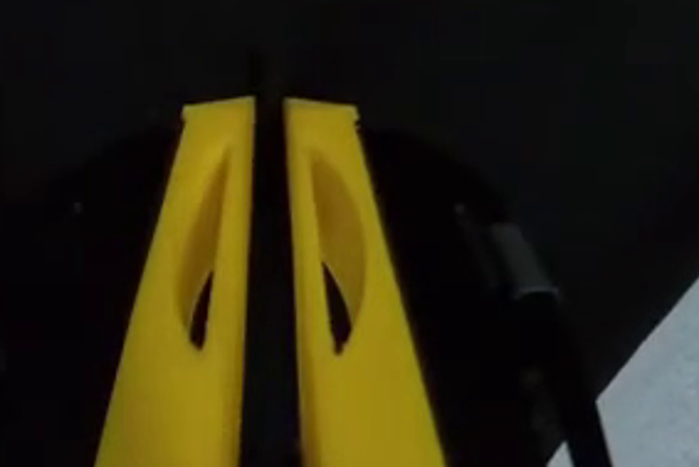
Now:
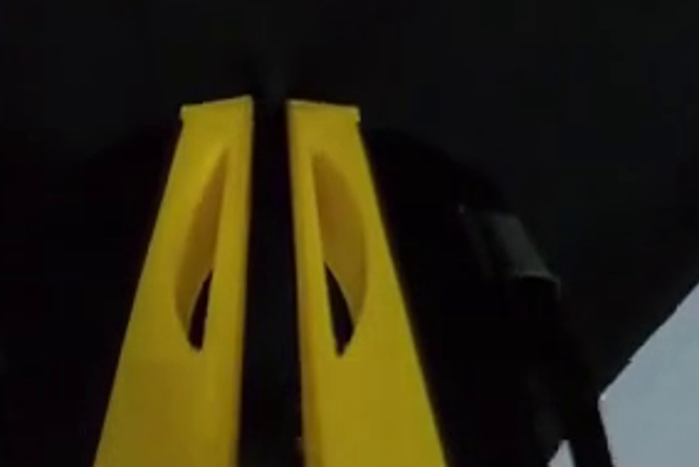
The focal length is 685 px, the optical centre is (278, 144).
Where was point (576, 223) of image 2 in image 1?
[570, 227]
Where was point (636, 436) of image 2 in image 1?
[630, 443]
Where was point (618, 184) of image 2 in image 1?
[611, 188]
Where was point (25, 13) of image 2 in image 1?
[25, 3]
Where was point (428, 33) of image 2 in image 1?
[430, 33]
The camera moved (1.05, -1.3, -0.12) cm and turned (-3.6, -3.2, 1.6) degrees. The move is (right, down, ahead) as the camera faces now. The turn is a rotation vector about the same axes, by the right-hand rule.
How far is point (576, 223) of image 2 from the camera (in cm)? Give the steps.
Match in image 1: (570, 227)
Lens distortion: too large to triangulate
Depth by eye ≈ 19.2 cm
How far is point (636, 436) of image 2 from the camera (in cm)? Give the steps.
Match in image 1: (630, 443)
Lens distortion: too large to triangulate
Depth by eye ≈ 23.1 cm
